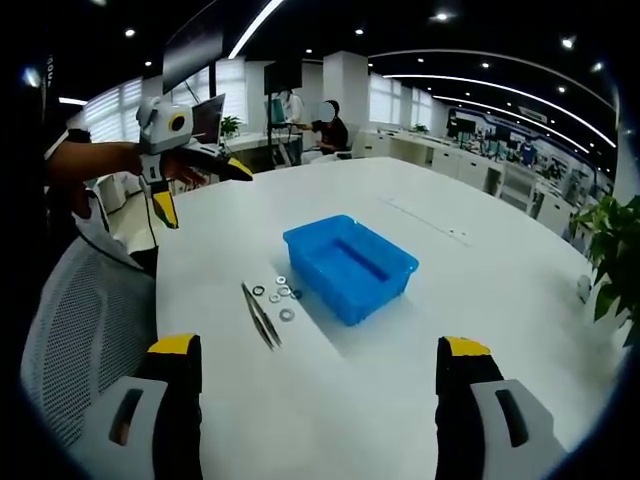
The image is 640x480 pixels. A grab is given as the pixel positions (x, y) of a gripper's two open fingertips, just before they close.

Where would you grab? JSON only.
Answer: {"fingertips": [[334, 334], [353, 293]]}

